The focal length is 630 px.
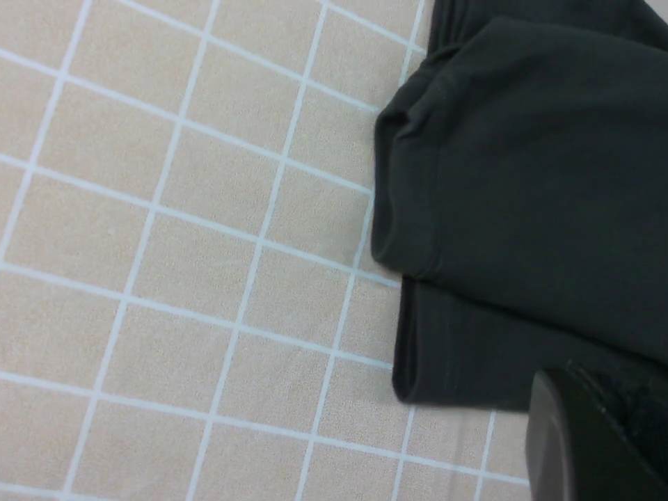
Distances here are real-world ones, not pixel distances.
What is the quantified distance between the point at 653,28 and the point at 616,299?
16.4cm

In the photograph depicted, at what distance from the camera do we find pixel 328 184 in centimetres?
29.5

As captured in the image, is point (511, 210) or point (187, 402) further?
point (511, 210)

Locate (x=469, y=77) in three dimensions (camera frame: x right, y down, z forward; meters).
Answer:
(0.068, -0.087, 0.318)

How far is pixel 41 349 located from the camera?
0.245 meters

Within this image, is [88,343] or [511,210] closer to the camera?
[88,343]

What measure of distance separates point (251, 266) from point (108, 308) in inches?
2.42

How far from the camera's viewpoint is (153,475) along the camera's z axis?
0.845 ft

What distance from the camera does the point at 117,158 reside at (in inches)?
10.19

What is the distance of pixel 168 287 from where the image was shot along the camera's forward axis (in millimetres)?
264

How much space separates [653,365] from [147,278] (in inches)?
10.93

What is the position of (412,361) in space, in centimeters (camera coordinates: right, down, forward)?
(3.8, 5.4, 30.3)

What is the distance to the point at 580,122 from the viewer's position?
33.6 cm

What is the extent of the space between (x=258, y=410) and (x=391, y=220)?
0.107 metres

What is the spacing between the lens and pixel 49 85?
0.822 feet

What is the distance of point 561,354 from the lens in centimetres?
33.0

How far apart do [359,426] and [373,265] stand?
0.076 m

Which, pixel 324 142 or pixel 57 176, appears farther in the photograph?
pixel 324 142

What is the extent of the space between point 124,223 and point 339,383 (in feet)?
0.388

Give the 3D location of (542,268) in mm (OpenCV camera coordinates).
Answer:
(108, 10, 324)

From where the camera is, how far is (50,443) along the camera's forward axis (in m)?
0.244
